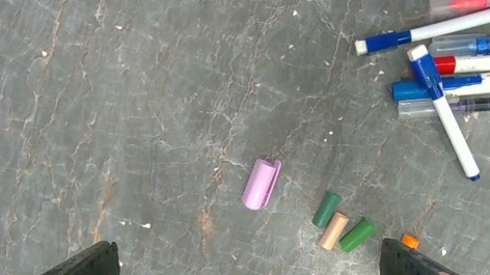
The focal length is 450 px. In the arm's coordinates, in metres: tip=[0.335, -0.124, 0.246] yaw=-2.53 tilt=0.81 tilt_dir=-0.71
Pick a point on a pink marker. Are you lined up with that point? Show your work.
Pink marker: pixel (445, 6)
Spot straight below the gripper: (319, 187)
Offset right in the image: about 0.094 m
Offset up in the image: about 0.137 m
Image right, in the arm's axes = (cos(yaw), sin(yaw)) = (cos(-2.53), sin(-2.53)) = (-0.819, -0.574)
Image up, in the arm's axes = (-sin(yaw), cos(yaw)) = (0.574, -0.819)
Move = offset right * image right + offset up * image up = 0.094 * (-0.819, -0.574) + 0.137 * (0.574, -0.819) = (0.002, -0.166) m
Target = tip + move = (0.335, -0.124) + (0.002, -0.166) = (0.337, -0.290) m
Distance to move = sqrt(0.002^2 + (-0.166)^2) = 0.166 m
Lined up (within 0.02 m)? 0.166 >= 0.02, so no
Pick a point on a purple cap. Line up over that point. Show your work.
Purple cap: pixel (266, 170)
Spot straight below the gripper: (319, 187)
Offset right in the image: about -0.040 m
Offset up in the image: about 0.015 m
Image right, in the arm's axes = (cos(yaw), sin(yaw)) = (cos(-2.53), sin(-2.53)) = (-0.819, -0.574)
Image up, in the arm's axes = (-sin(yaw), cos(yaw)) = (0.574, -0.819)
Move = offset right * image right + offset up * image up = -0.040 * (-0.819, -0.574) + 0.015 * (0.574, -0.819) = (0.041, 0.011) m
Target = tip + move = (0.335, -0.124) + (0.041, 0.011) = (0.376, -0.113) m
Distance to move = sqrt(0.041^2 + 0.011^2) = 0.042 m
Already lined up (within 0.02 m)? 0.042 >= 0.02, so no
